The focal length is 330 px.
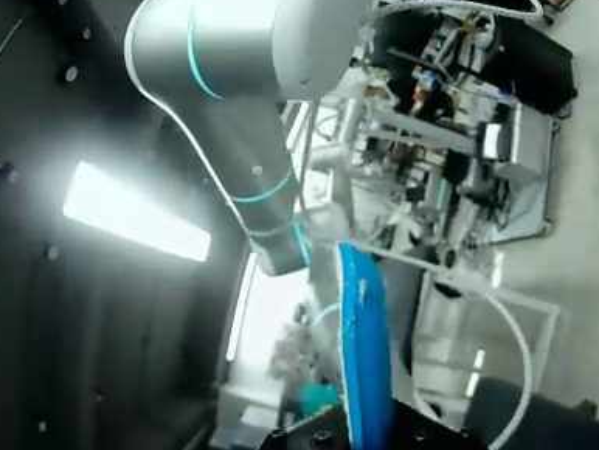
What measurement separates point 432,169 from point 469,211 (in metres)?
0.67

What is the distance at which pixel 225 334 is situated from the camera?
5.29m

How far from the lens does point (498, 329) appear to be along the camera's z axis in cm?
157.4

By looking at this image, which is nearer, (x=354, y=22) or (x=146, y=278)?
(x=354, y=22)

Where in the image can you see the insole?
(360, 373)

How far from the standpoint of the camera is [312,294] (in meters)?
0.44

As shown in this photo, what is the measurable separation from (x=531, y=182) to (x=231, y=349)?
5.09m

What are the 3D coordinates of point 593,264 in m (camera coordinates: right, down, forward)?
(1.181, 0.104, 0.936)

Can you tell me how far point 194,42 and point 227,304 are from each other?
17.912 feet

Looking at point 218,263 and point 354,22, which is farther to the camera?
point 218,263

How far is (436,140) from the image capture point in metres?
1.82

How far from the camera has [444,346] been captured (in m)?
2.24

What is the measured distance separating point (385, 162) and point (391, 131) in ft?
5.96

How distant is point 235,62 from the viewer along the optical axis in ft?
0.66

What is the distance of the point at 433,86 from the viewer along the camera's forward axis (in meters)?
1.90

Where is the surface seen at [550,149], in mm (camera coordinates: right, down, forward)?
(1332, -496, 1404)

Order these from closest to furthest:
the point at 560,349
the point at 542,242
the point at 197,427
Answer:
1. the point at 560,349
2. the point at 542,242
3. the point at 197,427

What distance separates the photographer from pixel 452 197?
292.8cm
